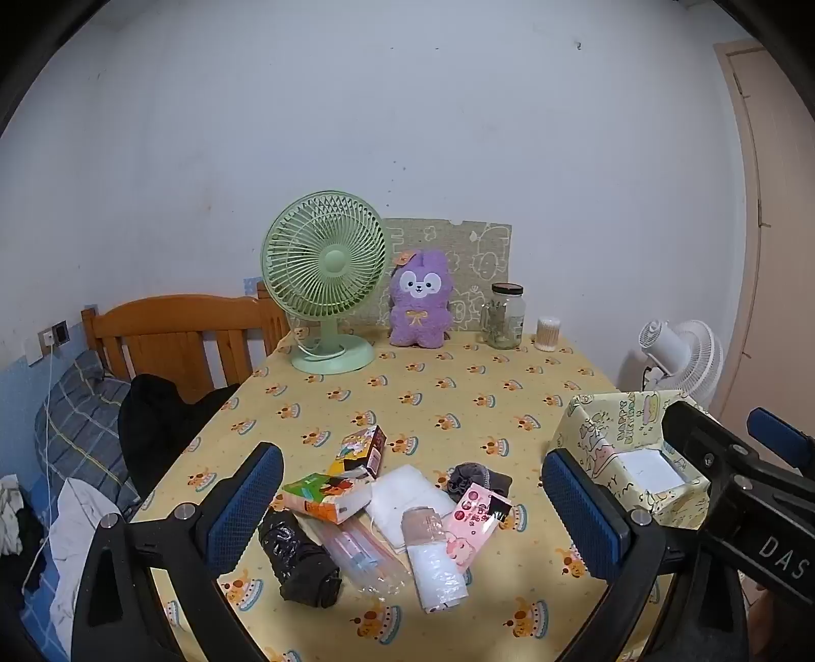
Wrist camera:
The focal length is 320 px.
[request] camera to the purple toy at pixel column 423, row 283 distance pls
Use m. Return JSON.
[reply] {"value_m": 0.673}
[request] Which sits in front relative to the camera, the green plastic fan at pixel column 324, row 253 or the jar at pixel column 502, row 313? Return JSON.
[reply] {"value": "green plastic fan"}
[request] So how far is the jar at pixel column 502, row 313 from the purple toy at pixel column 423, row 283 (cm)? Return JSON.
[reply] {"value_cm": 18.7}
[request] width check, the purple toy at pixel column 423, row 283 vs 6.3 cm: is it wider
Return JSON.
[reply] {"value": true}
